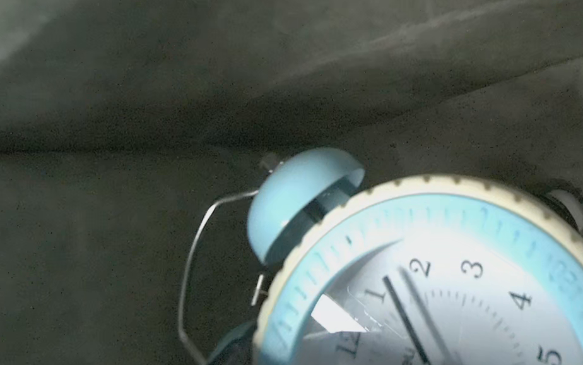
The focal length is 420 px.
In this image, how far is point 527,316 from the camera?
7.1 cm

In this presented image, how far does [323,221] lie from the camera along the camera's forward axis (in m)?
0.09

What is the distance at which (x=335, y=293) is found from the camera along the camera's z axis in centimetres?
8.6

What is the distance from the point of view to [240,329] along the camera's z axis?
12.8cm

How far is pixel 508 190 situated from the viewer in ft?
0.23

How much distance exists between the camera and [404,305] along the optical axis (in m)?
0.08

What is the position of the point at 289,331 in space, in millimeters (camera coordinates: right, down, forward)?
(1, 26, 90)

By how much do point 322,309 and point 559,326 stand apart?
0.04 meters

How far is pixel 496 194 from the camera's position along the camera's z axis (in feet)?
0.23

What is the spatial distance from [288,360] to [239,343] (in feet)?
0.06

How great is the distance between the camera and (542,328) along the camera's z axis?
7.0cm

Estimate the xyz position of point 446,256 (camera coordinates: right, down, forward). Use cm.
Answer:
(2.8, 1.3, 7.6)

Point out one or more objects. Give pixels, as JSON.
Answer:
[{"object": "alarm clock", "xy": [453, 348]}]
